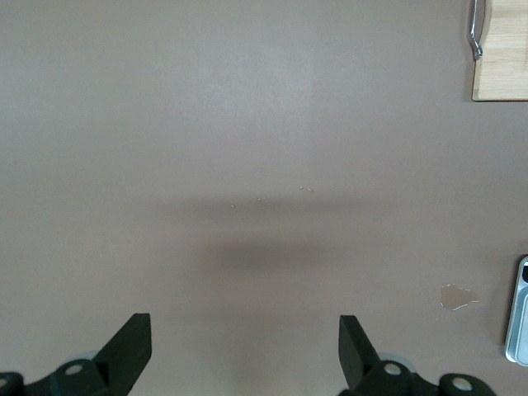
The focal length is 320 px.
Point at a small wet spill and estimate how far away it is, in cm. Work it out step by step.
Location: (457, 297)
Opposite edges: (441, 301), (469, 290)
Apparent size = √((469 − 441)² + (301 − 290)²) = 30 px
Real size ≈ 5.3 cm
Distance from the camera = focal length × real size / apparent size = 320 × 5.3 / 30 = 56.5 cm
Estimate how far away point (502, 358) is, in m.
0.592
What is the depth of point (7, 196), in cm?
54.3
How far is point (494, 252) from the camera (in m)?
0.550
